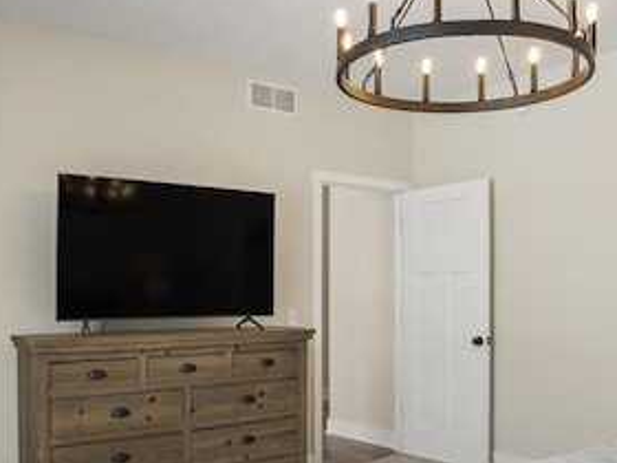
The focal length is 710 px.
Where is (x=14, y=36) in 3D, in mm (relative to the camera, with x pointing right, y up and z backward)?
(-1545, 1011, -3931)

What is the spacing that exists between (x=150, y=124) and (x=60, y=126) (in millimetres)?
519

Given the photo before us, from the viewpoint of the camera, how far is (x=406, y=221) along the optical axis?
538 cm

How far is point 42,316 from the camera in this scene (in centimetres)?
387

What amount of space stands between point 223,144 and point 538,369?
2.49 metres

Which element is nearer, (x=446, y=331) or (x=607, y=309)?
(x=607, y=309)

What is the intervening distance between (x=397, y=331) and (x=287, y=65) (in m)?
2.15

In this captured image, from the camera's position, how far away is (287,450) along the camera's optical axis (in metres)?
4.02

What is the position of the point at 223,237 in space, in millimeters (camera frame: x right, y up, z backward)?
(-491, -45, -4193)

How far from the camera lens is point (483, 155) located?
498cm

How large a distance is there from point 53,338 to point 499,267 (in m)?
2.89

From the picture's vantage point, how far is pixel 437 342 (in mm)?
5069

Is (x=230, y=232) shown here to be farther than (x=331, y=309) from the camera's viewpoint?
No

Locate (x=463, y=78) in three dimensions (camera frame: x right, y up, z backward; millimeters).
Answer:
(1045, 1006, -4816)

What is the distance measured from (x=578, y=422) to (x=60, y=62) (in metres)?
3.68

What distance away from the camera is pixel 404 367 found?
530 centimetres

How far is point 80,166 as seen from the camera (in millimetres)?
4032

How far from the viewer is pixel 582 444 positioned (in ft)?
13.8

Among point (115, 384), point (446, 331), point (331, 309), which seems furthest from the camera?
point (331, 309)

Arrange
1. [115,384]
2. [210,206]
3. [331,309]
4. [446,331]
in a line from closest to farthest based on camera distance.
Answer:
[115,384] → [210,206] → [446,331] → [331,309]

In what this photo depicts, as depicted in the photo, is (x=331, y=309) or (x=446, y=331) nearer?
(x=446, y=331)

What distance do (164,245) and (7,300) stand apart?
2.80ft

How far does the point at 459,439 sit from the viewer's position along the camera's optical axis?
15.8 ft
